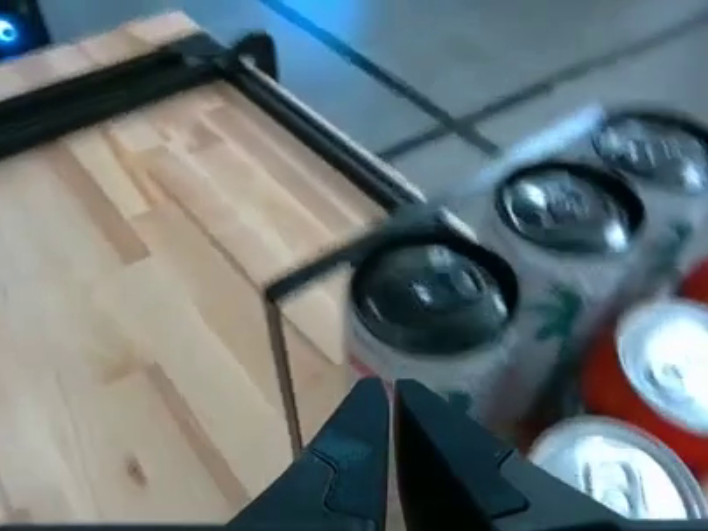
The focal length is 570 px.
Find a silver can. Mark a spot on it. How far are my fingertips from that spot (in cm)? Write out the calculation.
Where the fingertips would meet: pixel (401, 407), depth ≈ 10.9 cm
Silver can: pixel (433, 286), depth ≈ 17.9 cm
Forward = object depth - fingertip depth = 17.9 - 10.9 = 7.0 cm
Right of the fingertips ≈ 1.7 cm
Down from the fingertips ≈ -2.6 cm
Total distance = sqrt(forward^2 + right^2 + down^2) = sqrt(7.0^2 + 1.7^2 + (-2.6)^2) = 7.7 cm
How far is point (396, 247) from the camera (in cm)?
19.2
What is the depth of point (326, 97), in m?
2.051
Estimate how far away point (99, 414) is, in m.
0.372
